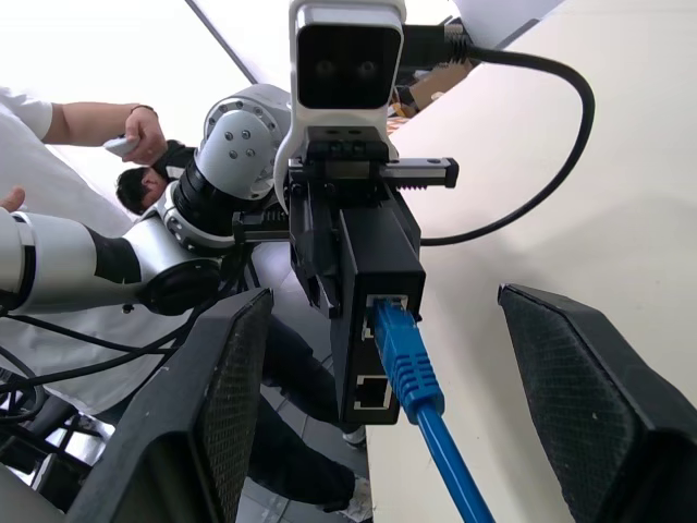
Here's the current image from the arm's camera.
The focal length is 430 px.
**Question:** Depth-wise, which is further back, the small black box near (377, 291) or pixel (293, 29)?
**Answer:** pixel (293, 29)

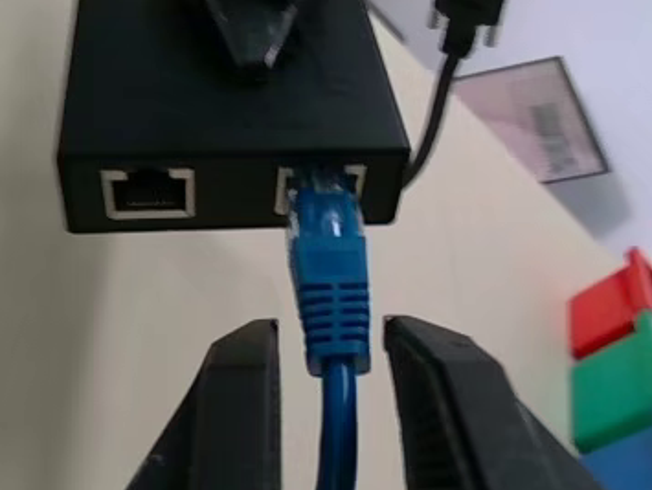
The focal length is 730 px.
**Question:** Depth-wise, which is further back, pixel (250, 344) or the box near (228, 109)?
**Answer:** box near (228, 109)

